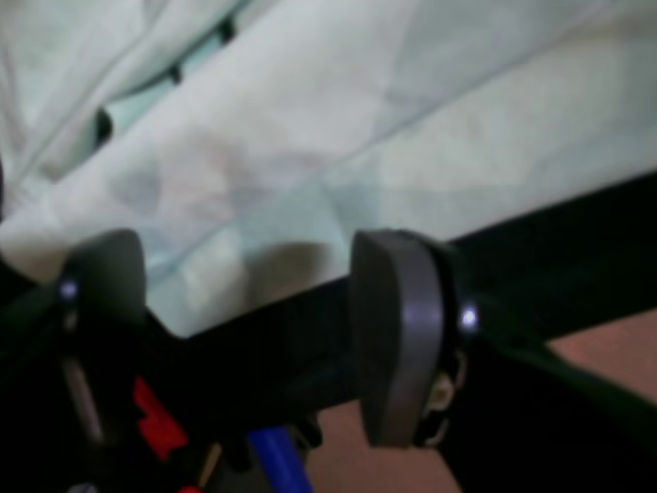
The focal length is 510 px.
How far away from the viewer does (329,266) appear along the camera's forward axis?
0.449 ft

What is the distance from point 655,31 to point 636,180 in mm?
34

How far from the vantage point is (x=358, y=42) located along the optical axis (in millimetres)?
113

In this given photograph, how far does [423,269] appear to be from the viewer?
85 mm

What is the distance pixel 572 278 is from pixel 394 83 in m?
0.078

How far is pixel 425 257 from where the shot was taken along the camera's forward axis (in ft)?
0.284

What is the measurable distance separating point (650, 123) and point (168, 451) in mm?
187

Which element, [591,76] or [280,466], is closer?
[591,76]

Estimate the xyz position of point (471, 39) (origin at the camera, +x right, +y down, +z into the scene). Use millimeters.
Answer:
(30, -44, 119)

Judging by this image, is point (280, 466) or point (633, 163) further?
point (280, 466)

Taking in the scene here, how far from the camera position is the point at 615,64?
12.3 centimetres

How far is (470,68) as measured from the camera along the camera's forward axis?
12.2 centimetres

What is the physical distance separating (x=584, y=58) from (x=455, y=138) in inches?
1.22

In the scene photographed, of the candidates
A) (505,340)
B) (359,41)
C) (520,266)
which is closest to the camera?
(505,340)

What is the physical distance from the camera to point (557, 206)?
140mm

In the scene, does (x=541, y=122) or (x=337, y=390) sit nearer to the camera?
(x=541, y=122)

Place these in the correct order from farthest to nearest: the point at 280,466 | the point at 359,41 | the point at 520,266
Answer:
1. the point at 280,466
2. the point at 520,266
3. the point at 359,41

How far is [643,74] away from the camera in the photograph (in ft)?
0.405

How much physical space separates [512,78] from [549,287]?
6.2cm

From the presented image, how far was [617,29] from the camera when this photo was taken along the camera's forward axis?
0.390 feet

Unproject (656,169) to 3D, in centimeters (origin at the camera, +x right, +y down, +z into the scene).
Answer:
(7.6, -1.8, 13.4)

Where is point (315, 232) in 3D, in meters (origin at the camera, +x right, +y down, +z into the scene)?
(-0.004, -0.003, 0.134)

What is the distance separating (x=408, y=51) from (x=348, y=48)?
1.4 cm
